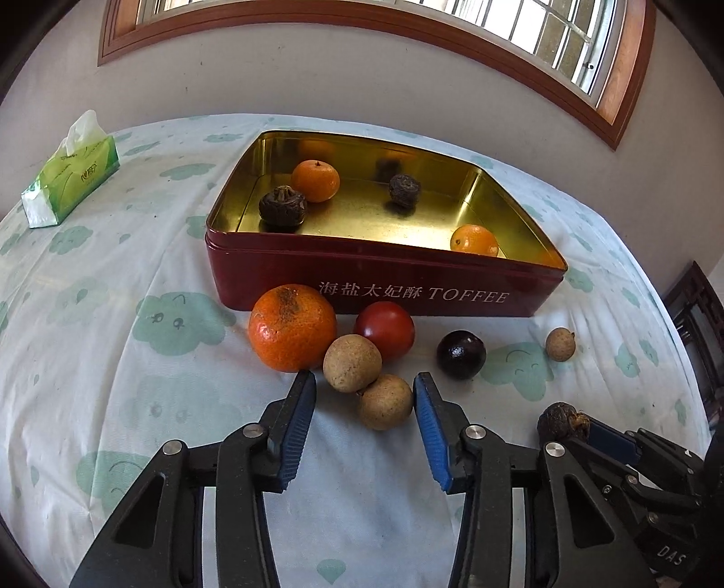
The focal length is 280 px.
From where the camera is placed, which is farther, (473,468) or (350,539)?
(350,539)

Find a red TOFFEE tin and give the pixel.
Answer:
(384, 289)

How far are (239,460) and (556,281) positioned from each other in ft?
0.70

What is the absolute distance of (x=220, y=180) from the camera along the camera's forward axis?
0.24 meters

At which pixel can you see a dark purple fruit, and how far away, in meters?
(460, 353), 0.138 meters

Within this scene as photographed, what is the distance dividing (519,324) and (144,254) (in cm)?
28.9

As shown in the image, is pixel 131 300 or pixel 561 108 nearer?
pixel 131 300

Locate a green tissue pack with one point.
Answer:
(68, 180)

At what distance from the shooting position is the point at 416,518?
9.6 centimetres

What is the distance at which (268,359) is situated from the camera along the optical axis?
11.3cm

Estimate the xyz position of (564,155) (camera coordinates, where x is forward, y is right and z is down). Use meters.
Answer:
(0.571, 0.589, -0.444)

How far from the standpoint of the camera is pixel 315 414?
0.398ft

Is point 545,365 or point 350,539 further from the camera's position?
point 545,365

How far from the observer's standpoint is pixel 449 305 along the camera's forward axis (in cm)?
16.9

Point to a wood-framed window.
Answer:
(407, 27)

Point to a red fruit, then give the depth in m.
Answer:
(384, 330), 0.130 m

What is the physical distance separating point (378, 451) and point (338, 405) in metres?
0.03

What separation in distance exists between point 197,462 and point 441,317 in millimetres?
157

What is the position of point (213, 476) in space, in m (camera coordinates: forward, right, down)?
(0.063, -0.045, 0.051)

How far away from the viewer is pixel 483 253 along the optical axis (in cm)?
19.5

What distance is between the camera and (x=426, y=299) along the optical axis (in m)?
0.16

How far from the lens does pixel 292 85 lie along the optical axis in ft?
1.52

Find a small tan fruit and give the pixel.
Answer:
(559, 344)
